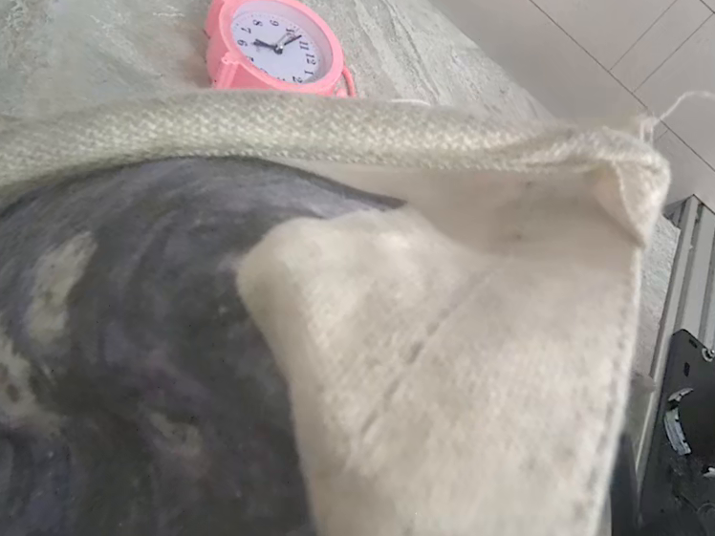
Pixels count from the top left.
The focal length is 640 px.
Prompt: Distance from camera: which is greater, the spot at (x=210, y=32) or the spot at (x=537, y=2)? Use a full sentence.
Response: Of the spot at (x=210, y=32) and the spot at (x=537, y=2), the one farther from the camera is the spot at (x=537, y=2).

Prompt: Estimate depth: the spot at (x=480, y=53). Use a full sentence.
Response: The camera sees the spot at (x=480, y=53) at a depth of 680 mm.

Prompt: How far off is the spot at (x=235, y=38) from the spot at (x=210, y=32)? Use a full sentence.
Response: The straight-line distance between the spot at (x=210, y=32) and the spot at (x=235, y=38) is 35 mm.

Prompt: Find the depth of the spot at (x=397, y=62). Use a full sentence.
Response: Measured from the camera, the spot at (x=397, y=62) is 612 mm away.

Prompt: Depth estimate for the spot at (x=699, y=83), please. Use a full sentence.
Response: The camera sees the spot at (x=699, y=83) at a depth of 644 mm.

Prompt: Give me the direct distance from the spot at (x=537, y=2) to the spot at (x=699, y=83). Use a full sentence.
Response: From the spot at (x=537, y=2) to the spot at (x=699, y=83) it is 196 mm.

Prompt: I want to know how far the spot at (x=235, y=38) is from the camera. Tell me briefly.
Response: The spot at (x=235, y=38) is at a depth of 492 mm.

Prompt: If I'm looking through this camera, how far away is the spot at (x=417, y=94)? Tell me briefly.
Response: The depth of the spot at (x=417, y=94) is 605 mm.

